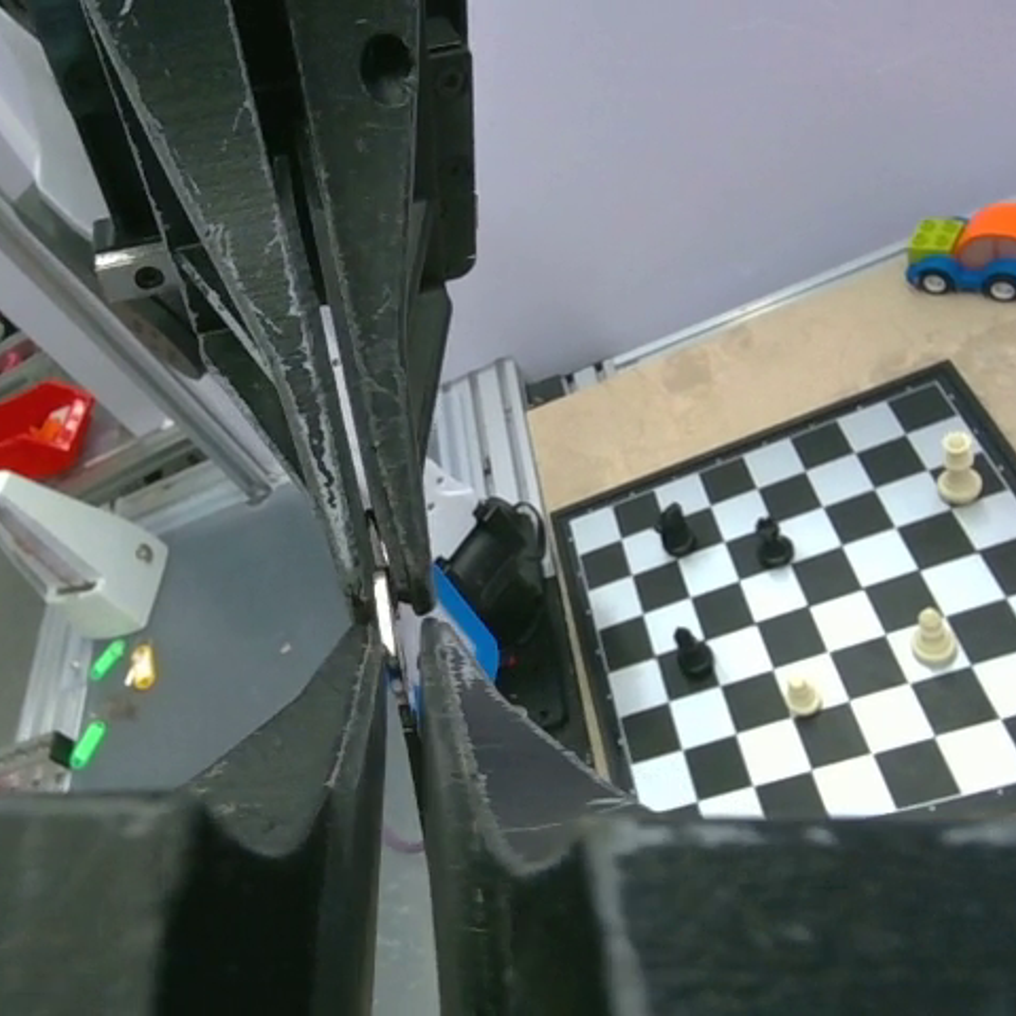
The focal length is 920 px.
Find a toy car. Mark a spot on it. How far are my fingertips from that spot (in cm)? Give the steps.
Where the fingertips would meet: at (396, 683), depth: about 14.8 cm
Toy car: at (987, 255), depth: about 68.6 cm
Forward = object depth - fingertip depth = 68.6 - 14.8 = 53.8 cm
Right of the fingertips: about 43.9 cm
Down from the fingertips: about -22.6 cm
Straight-line distance = sqrt(forward^2 + right^2 + down^2) = sqrt(53.8^2 + 43.9^2 + (-22.6)^2) = 73.0 cm
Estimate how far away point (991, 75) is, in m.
0.714
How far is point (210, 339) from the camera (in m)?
0.184
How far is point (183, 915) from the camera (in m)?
0.037
